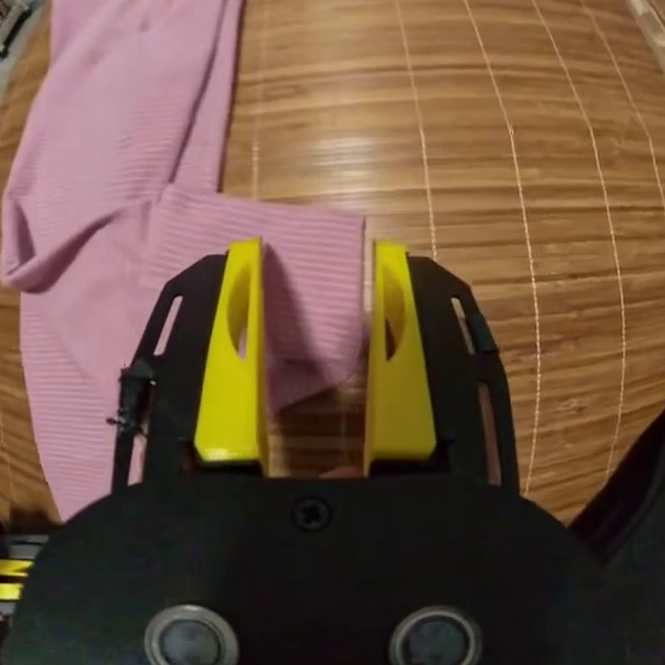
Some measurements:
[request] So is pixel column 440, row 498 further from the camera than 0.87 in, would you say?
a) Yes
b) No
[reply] a) Yes
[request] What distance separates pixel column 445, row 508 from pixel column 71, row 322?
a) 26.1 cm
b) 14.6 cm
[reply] a) 26.1 cm
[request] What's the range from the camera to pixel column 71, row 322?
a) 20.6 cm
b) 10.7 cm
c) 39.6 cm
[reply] a) 20.6 cm
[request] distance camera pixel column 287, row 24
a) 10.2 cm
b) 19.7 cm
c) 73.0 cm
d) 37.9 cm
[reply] b) 19.7 cm
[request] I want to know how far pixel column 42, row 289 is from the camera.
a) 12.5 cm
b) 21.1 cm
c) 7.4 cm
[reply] b) 21.1 cm
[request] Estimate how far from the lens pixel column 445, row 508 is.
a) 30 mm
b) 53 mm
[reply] b) 53 mm
